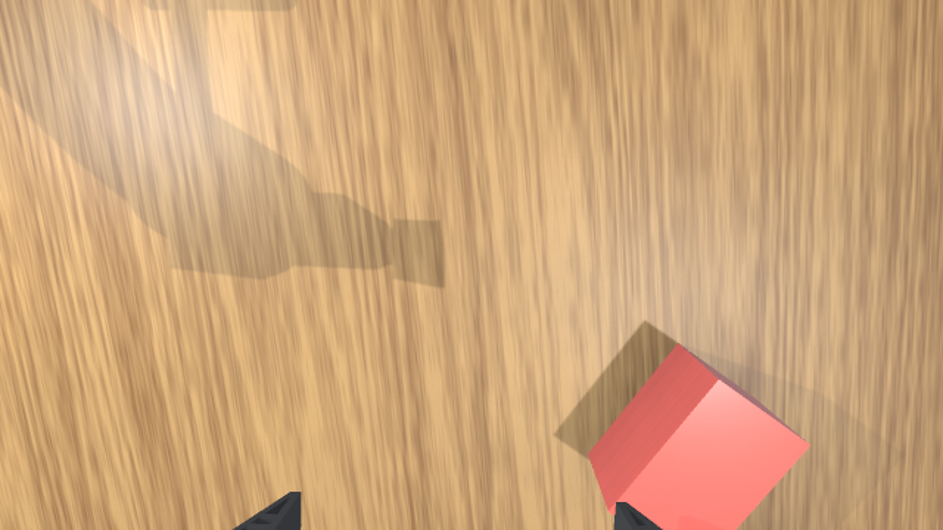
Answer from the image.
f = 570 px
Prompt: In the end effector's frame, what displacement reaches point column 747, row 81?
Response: Roughly 14.0 cm to the right, 13.4 cm up and 15.2 cm forward.

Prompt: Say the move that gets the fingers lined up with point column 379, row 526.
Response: Just 4.9 cm to the left and 11.1 cm down.

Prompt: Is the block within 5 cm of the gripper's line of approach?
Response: No.

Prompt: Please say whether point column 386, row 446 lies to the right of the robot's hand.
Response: No.

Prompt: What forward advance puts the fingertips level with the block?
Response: 9.8 cm.

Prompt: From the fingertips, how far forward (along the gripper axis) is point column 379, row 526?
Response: Point column 379, row 526 is 15.5 cm ahead.

